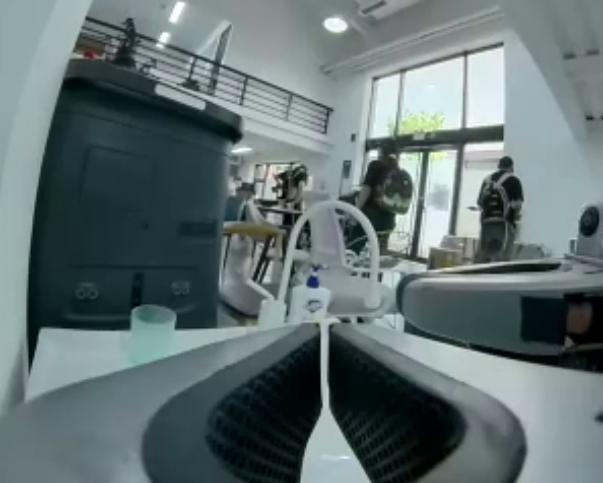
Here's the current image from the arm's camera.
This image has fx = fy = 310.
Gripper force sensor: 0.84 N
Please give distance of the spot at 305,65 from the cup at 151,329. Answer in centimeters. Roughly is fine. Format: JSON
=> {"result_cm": 764}
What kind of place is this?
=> It is a bright indoor space with white walls, tall windows and an upper level with a railing.
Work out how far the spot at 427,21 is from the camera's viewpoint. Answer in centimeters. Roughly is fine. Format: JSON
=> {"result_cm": 472}
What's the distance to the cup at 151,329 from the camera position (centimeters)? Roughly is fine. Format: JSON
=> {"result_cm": 51}
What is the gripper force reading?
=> 0.84 N
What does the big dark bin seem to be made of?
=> It seems to be made of plastic.
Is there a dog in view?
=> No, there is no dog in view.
